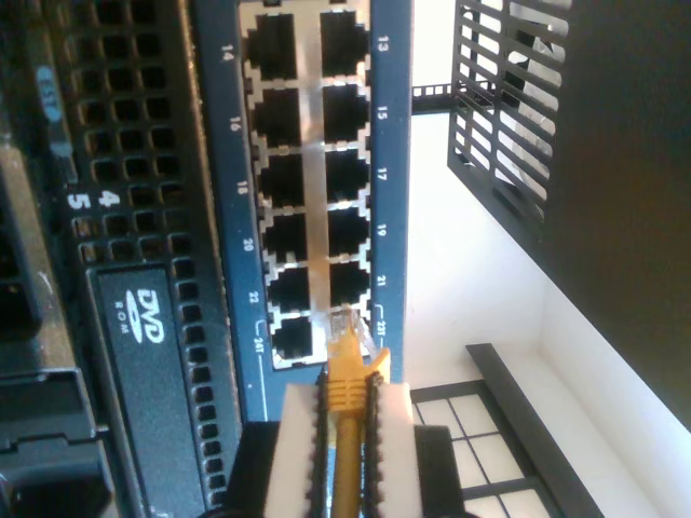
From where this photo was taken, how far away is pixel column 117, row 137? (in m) 0.12
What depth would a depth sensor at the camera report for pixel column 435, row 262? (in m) 2.98
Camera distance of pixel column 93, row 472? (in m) 0.16
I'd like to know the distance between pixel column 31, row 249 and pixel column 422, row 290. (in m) 2.95
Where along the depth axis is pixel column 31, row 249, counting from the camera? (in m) 0.13
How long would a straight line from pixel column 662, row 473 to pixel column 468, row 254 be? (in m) 1.16
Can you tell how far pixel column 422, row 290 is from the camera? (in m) 3.05
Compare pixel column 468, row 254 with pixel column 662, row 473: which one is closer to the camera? pixel column 662, row 473
